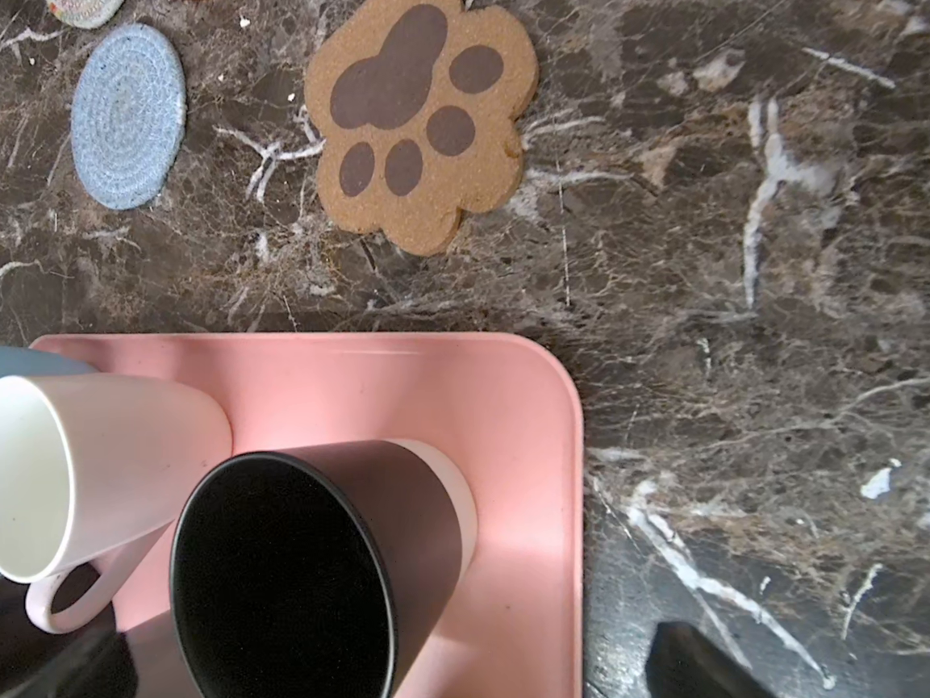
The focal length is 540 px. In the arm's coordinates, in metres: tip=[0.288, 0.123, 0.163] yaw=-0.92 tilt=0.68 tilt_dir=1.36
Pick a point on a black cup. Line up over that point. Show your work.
Black cup: at (319, 537)
Where the gripper would land: (553, 486)
Gap right in the image ≈ -0.099 m
Gap up in the image ≈ -0.025 m
Image right, in the arm's axes = (cos(yaw), sin(yaw)) = (cos(-0.92), sin(-0.92)) = (0.606, -0.796)
Image up, in the arm's axes = (-sin(yaw), cos(yaw)) = (0.796, 0.606)
Move = gap right × image right + gap up × image up = -0.099 × (0.606, -0.796) + (-0.025) × (0.796, 0.606) = (-0.080, 0.064) m
Goal = tip + move = (0.288, 0.123) + (-0.080, 0.064) = (0.208, 0.187) m
Distance to move = √((-0.080)² + 0.064²) = 0.102 m
Lined up before moving (within 0.02 m)? 0.102 ≥ 0.02, so no
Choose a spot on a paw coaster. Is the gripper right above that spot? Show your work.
Paw coaster: at (421, 79)
Where the gripper would land: (553, 486)
Gap right in the image ≈ -0.056 m
Gap up in the image ≈ 0.171 m
Image right, in the arm's axes = (cos(yaw), sin(yaw)) = (cos(-0.92), sin(-0.92)) = (0.606, -0.796)
Image up, in the arm's axes = (-sin(yaw), cos(yaw)) = (0.796, 0.606)
Move = gap right × image right + gap up × image up = -0.056 × (0.606, -0.796) + 0.171 × (0.796, 0.606) = (0.102, 0.148) m
Goal = tip + move = (0.288, 0.123) + (0.102, 0.148) = (0.390, 0.271) m
Distance to move = √(0.102² + 0.148²) = 0.180 m
Lined up (within 0.02 m)? 0.180 ≥ 0.02, so no
